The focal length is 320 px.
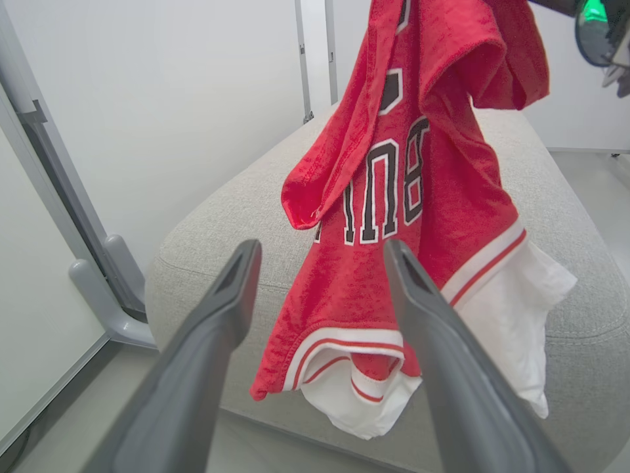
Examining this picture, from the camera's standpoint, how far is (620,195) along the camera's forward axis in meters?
0.967

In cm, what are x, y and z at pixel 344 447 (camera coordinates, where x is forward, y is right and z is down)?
(38.8, 3.6, 25.5)

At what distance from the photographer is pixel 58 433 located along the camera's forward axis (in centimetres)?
56.7

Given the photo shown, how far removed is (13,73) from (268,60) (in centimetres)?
77.8

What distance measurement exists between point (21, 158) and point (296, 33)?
108.3cm

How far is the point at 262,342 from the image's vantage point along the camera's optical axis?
0.337 metres

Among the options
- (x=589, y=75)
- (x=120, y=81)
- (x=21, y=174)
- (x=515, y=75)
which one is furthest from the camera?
(x=589, y=75)

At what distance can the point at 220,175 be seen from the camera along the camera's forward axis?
3.042 feet

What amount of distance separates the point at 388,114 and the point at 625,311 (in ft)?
0.878

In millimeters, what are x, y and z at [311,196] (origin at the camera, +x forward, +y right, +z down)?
(230, -2, -29)

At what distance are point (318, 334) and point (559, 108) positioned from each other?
49.88 inches

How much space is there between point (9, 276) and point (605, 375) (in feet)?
2.388

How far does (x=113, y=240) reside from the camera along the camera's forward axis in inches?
25.07

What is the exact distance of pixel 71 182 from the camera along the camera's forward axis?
0.554 metres

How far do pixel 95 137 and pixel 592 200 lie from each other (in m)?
1.339

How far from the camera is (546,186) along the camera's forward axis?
401 millimetres

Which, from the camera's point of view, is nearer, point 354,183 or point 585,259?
point 354,183

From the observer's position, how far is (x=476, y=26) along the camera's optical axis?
135 millimetres

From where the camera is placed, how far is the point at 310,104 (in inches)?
57.42

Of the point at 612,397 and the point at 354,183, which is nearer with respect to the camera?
the point at 354,183

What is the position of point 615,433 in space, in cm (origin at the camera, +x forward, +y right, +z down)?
(24.5, 25.1, 16.6)

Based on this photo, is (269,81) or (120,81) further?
(269,81)

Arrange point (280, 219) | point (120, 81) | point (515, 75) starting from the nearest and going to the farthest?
1. point (515, 75)
2. point (280, 219)
3. point (120, 81)
